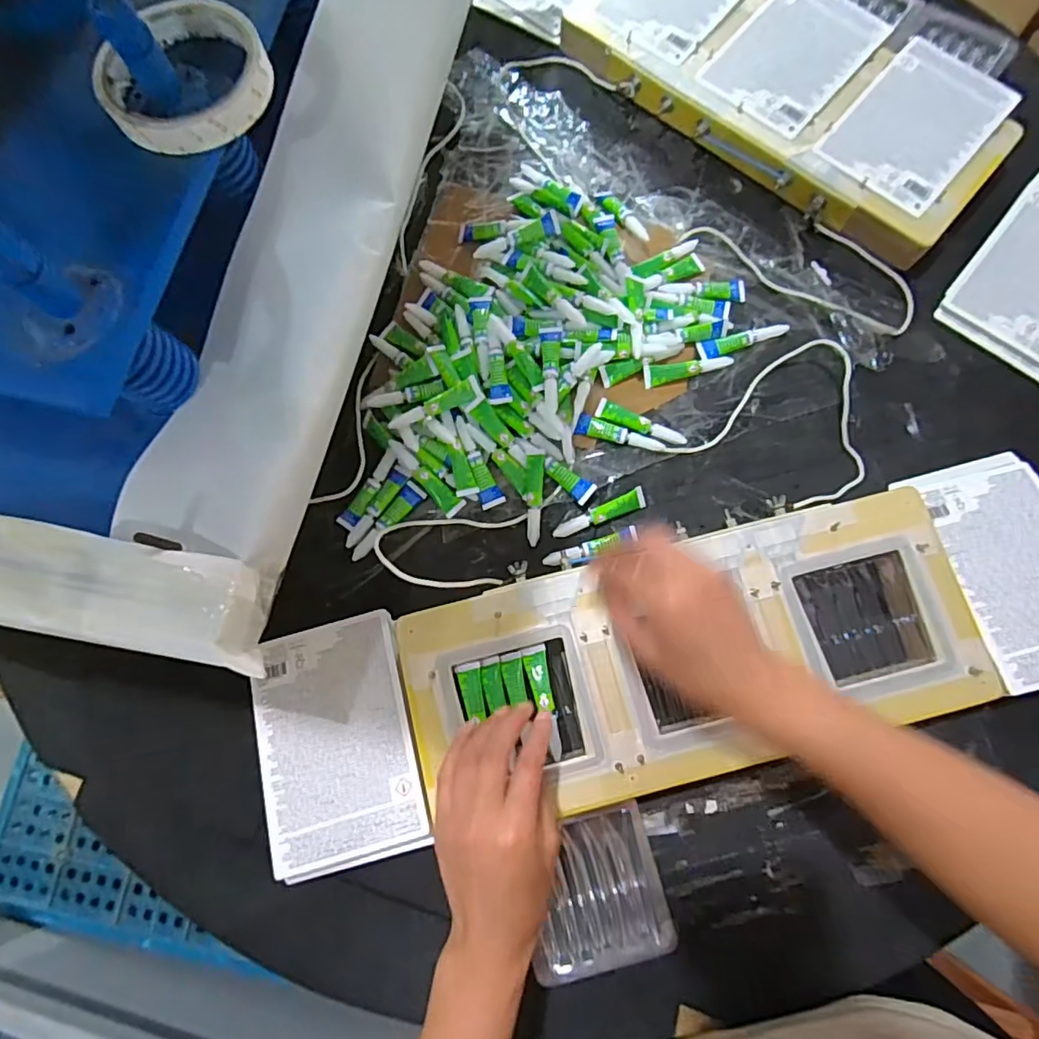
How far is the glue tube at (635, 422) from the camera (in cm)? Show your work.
Edges: (597, 406), (686, 443)
Real size ≈ 8.5 cm
Apparent size = √((686 − 597)² + (443 − 406)²) = 96 px
Focal length ≈ 570 px
Distance = focal length × real size / apparent size = 570 × 8.5 / 96 = 50.5 cm
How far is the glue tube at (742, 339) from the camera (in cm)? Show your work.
Edges: (697, 354), (789, 327)
Real size ≈ 8.7 cm
Apparent size = √((789 − 697)² + (354 − 327)²) = 96 px
Distance = focal length × real size / apparent size = 570 × 8.7 / 96 = 51.7 cm
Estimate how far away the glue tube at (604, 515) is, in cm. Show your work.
Edges: (553, 537), (643, 493)
Real size ≈ 8.5 cm
Apparent size = √((643 − 553)² + (537 − 493)²) = 100 px
Distance = focal length × real size / apparent size = 570 × 8.5 / 100 = 48.5 cm
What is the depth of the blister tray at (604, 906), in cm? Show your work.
Edges: (570, 819), (614, 971)
Real size ≈ 11.6 cm
Apparent size = √((614 − 570)² + (971 − 819)²) = 158 px
Distance = focal length × real size / apparent size = 570 × 11.6 / 158 = 41.8 cm
